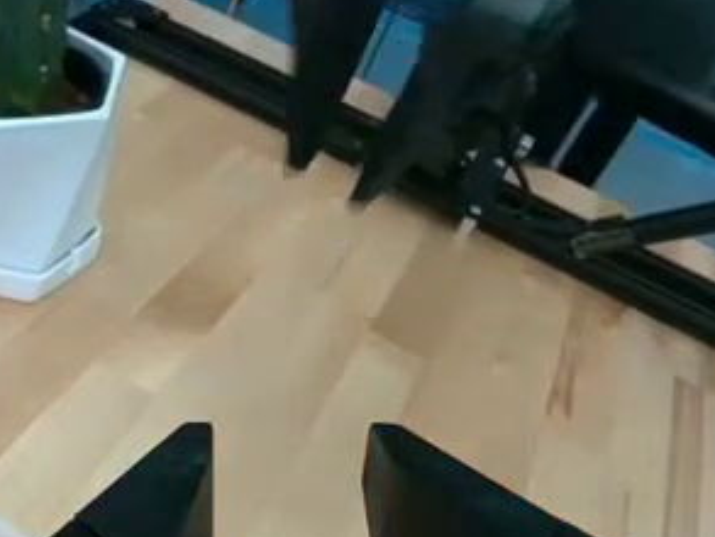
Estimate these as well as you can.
Question: quick q: the white pot at 6,157 under 9 inches from the cam? Return a boolean.
Answer: False

Question: camera distance: point 179,30 less than point 6,115? Return a boolean.
Answer: False

Question: What distance separates point 179,30 from the white pot at 6,157? Tell me briefly.
Answer: Best guess: 18.1 inches.

Question: Tell me how far it is between point 6,115 and point 13,40. Tell me briefly.
Answer: I get 1.7 inches.

Question: Can you estimate how far point 8,37 is from point 1,89? Tell me briefly.
Answer: About 1.2 inches apart.

Question: From the camera's point of view, is point 406,447 more than 6.3 inches away? Return a boolean.
Answer: False

Question: In the actual world, point 225,369 is how far from point 406,447? Tell me briefly.
Answer: I'd say 17.0 inches.

Question: I want to know how far point 225,369 is from the camera. Tell me briefly.
Answer: Roughly 20.3 inches from the viewpoint.

